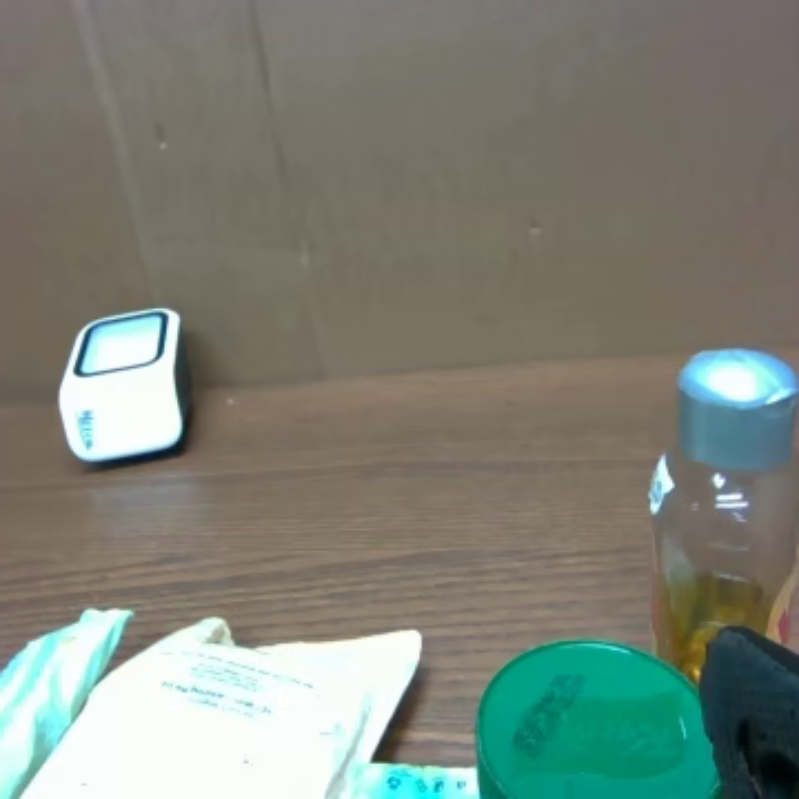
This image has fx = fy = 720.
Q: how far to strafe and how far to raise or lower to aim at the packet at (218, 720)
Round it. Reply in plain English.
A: Shift 2 inches to the left and 6 inches down.
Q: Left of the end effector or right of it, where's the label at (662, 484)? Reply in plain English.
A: Looks like right.
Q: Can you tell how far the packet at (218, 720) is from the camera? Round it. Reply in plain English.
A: Close to 11 inches.
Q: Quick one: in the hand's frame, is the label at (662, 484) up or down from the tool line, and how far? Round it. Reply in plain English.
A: The up/down move of the end effector in its own frame that lines it up with the label at (662, 484) is 2 inches down.
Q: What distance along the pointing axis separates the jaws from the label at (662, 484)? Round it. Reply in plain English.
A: The label at (662, 484): 5 inches.
